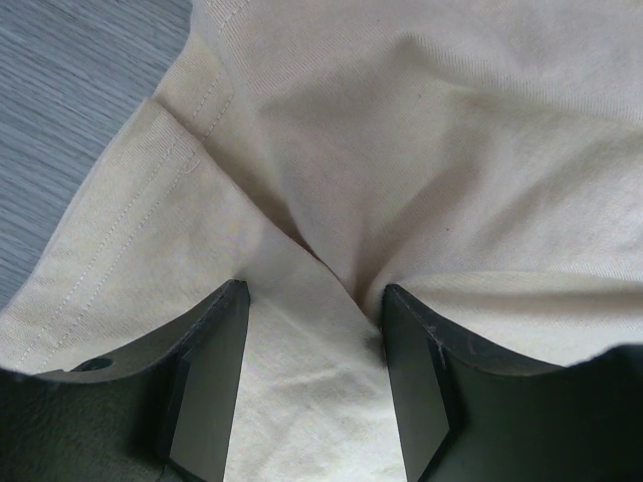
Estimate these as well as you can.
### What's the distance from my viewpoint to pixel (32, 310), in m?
Around 0.155 metres.

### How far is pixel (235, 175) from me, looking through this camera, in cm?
It's about 13.7 centimetres away.

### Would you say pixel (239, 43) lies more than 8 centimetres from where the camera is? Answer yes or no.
yes

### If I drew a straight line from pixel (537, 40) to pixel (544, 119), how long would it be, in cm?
Close to 2.4 centimetres.

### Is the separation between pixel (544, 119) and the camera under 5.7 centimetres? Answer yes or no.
no

